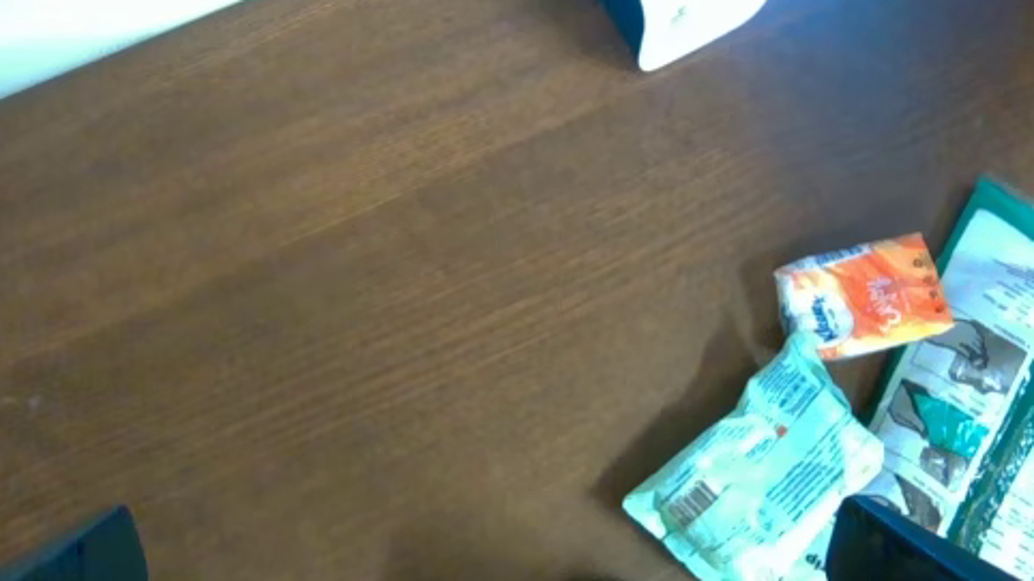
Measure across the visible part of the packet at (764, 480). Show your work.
Real span ≈ 11.1 cm
Edges: (683, 562), (843, 402)
Span in pixels = sqrt((843 - 683)^2 + (562 - 402)^2) = 226 px
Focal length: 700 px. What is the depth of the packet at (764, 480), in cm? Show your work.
Distance = focal length * real span / span in pixels = 700 * 11.1 / 226 = 34.4 cm
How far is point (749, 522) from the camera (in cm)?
33.7
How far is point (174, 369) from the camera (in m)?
0.373
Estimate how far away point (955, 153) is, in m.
0.406
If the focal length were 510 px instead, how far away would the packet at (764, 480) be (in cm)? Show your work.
Distance = focal length * real span / span in pixels = 510 * 11.1 / 226 = 25.0 cm
